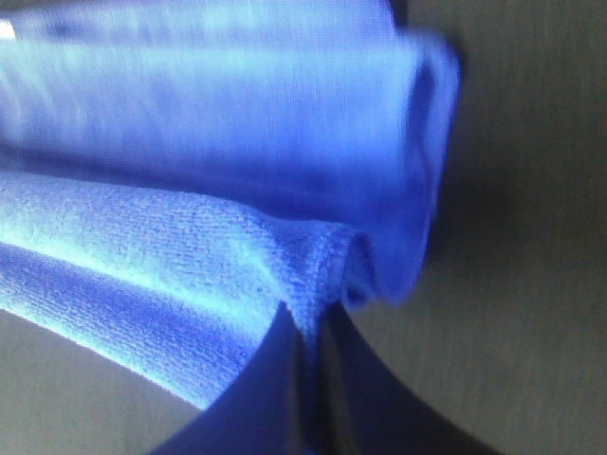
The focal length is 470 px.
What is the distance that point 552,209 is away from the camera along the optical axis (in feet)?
0.51

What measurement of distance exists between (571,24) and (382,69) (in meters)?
0.06

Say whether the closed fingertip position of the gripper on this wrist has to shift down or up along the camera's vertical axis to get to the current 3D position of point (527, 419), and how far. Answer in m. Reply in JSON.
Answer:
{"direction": "down", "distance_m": 0.045}

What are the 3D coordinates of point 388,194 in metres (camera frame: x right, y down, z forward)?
(0.033, -0.006, 0.182)

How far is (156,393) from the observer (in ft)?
0.92

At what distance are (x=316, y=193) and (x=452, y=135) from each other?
0.06 m

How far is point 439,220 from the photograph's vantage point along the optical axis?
0.577ft

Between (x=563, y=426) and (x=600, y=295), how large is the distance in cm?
5.2

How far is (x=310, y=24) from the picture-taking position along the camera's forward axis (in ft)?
0.60

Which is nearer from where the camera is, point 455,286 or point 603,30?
point 603,30

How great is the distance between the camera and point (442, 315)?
18.3cm

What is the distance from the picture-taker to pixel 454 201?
172mm

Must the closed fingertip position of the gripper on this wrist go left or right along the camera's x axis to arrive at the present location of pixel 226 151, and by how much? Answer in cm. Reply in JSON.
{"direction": "left", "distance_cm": 3.5}

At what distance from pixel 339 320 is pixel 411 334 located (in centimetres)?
10.0

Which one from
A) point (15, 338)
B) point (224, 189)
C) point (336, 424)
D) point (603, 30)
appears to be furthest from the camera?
point (15, 338)

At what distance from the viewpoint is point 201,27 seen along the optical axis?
8.12 inches

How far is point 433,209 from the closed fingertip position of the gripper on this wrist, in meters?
0.08

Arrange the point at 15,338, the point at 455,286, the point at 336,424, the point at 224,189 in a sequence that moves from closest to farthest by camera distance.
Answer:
the point at 336,424 → the point at 455,286 → the point at 224,189 → the point at 15,338

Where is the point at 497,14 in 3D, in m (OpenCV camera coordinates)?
(0.062, -0.063, 0.152)

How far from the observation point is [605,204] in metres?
0.15

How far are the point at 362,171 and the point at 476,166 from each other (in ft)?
0.14

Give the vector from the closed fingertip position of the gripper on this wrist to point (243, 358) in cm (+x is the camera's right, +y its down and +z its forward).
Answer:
(-1.8, 1.3, 2.2)

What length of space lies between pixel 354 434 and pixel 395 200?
126mm

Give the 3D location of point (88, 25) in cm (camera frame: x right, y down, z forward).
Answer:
(-10.7, -9.3, 23.8)

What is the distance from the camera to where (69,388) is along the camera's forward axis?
324mm

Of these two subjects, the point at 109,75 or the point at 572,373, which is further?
the point at 109,75
